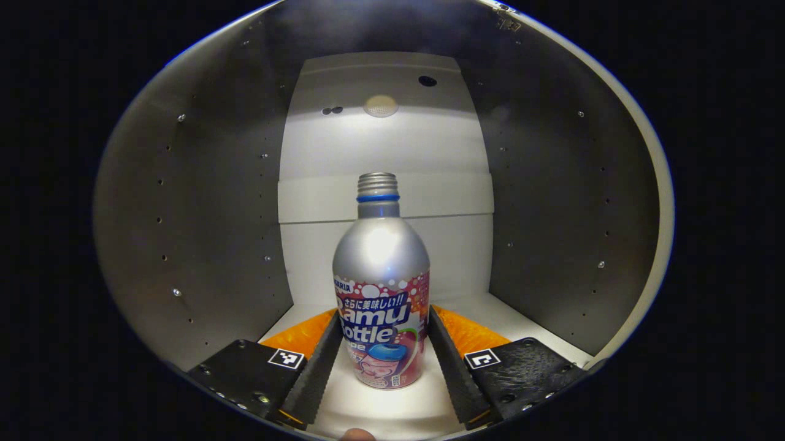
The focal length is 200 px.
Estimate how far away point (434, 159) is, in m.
0.276
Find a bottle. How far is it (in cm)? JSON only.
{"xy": [380, 259], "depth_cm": 9.7}
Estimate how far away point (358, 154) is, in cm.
26.9
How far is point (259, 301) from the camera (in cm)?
18.8
